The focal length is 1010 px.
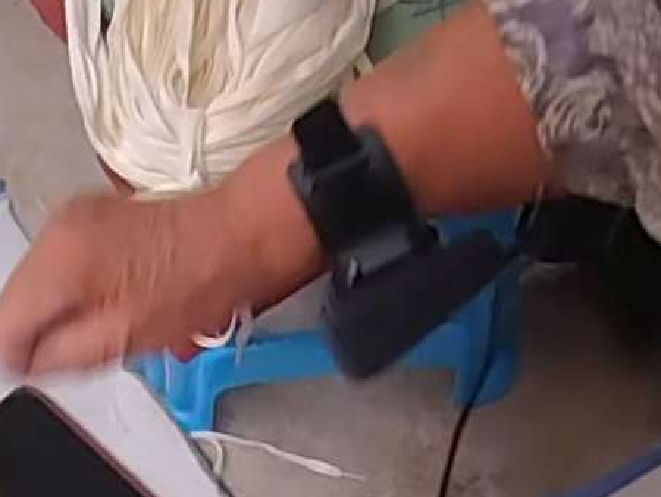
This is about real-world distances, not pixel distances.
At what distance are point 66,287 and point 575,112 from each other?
0.188 metres

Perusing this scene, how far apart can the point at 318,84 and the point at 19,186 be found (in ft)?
1.627

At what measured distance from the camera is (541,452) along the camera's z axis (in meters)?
0.880

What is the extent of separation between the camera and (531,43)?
338mm

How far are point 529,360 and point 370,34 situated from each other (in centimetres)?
39.8

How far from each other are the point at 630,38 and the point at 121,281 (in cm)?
19.0

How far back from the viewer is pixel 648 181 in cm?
36.0

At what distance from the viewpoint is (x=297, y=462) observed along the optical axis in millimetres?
821

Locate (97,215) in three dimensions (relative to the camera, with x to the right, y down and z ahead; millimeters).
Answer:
(-88, -12, 378)

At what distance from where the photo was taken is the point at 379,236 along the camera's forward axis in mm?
380

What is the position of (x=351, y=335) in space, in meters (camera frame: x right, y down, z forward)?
(0.007, 0.031, 0.384)

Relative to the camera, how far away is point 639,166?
1.181ft

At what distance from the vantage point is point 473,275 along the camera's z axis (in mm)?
387

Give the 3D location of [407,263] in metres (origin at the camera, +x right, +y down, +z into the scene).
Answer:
(0.027, 0.005, 0.384)

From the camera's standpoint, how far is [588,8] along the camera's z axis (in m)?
0.327

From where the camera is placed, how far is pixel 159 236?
37.4 cm

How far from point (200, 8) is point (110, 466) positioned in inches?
14.92
